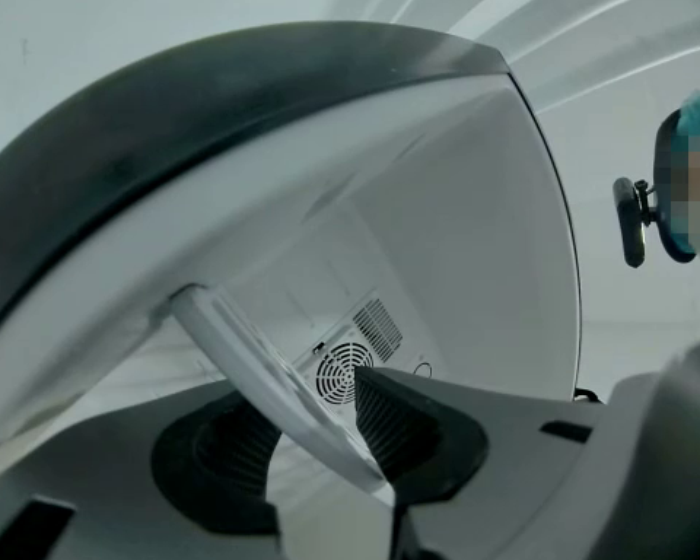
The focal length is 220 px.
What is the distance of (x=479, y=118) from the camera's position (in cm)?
11.8

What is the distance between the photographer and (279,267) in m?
0.227

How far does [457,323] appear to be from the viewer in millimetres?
270

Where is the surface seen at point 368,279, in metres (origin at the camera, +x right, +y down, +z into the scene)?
(0.023, -0.001, 0.282)

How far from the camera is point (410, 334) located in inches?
12.74

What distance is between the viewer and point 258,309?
8.54 inches

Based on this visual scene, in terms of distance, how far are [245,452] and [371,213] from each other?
0.248 metres

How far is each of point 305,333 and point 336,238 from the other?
11.6 cm

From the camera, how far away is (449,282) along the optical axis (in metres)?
0.239

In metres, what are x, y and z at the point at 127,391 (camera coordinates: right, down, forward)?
(-0.216, 0.122, 0.143)

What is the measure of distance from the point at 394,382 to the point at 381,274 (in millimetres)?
213

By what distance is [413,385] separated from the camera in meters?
0.080

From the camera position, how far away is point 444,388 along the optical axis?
7.5 centimetres

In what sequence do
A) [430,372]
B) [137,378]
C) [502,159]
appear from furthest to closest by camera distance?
[430,372] > [137,378] > [502,159]

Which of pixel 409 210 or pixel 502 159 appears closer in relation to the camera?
pixel 502 159

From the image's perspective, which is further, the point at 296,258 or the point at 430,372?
the point at 430,372

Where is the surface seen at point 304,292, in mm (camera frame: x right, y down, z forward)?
(-51, 14, 241)

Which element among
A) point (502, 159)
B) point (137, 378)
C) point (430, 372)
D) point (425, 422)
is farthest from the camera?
point (430, 372)

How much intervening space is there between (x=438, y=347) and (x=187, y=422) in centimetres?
34.5

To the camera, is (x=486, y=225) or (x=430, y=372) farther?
(x=430, y=372)

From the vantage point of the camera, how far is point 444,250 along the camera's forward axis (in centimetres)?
21.8

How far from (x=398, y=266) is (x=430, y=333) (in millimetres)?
120

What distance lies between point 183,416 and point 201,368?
17.6cm
